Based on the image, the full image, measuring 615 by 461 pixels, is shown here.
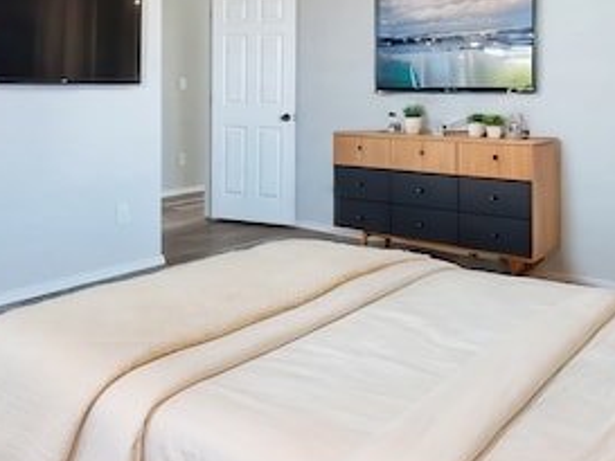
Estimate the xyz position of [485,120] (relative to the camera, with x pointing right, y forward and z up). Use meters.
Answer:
(1.13, 4.43, 0.73)

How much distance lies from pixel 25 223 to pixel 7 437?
7.95 feet

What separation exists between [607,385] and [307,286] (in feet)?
2.85

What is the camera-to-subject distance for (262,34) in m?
5.59

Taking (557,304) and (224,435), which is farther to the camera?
(557,304)

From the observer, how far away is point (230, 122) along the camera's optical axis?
5917 mm

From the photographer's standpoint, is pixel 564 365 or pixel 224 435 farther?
pixel 564 365

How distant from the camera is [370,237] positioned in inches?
203

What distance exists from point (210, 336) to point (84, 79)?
105 inches

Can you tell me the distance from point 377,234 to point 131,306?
3143 mm

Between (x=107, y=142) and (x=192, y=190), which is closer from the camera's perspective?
(x=107, y=142)

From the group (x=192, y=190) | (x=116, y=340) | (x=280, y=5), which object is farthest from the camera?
(x=192, y=190)

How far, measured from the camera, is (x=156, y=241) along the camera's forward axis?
4499 mm

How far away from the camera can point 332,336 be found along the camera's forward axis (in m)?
1.78

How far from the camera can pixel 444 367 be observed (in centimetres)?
160

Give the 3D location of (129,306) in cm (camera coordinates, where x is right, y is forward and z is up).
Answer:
(-49, 187, -20)

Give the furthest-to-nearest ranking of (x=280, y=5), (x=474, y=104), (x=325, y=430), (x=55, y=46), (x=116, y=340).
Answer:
(x=280, y=5)
(x=474, y=104)
(x=55, y=46)
(x=116, y=340)
(x=325, y=430)

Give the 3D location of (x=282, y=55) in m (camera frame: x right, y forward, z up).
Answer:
(-0.22, 5.55, 1.47)

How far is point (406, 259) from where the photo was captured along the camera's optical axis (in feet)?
8.16

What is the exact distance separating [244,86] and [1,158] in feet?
8.61

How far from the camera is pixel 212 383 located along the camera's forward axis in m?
1.47

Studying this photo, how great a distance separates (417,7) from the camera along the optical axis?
473cm

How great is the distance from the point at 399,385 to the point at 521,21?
11.3 ft
